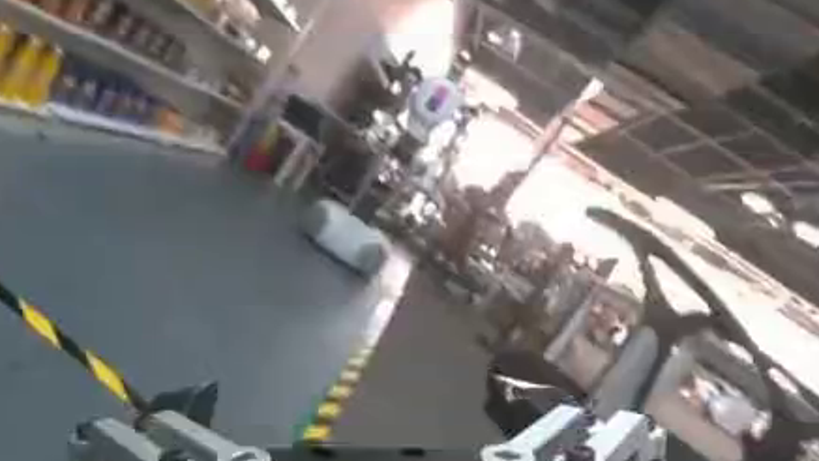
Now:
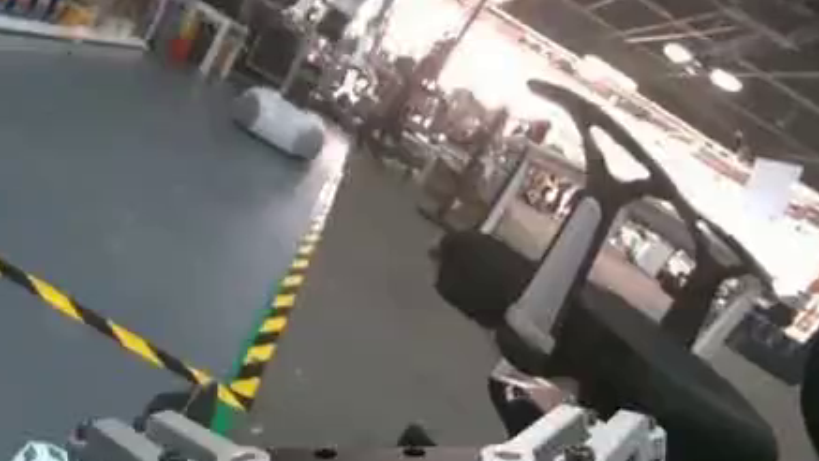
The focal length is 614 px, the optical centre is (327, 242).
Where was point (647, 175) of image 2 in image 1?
[708, 309]
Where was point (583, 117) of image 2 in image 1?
[642, 246]
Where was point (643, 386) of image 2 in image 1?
out of view
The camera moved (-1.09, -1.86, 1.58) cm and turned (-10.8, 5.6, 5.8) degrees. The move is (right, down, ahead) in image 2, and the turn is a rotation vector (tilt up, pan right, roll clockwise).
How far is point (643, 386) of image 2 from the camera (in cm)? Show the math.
Same point in image 1: out of view, so can't triangulate
Depth by eye ≈ 72.2 cm
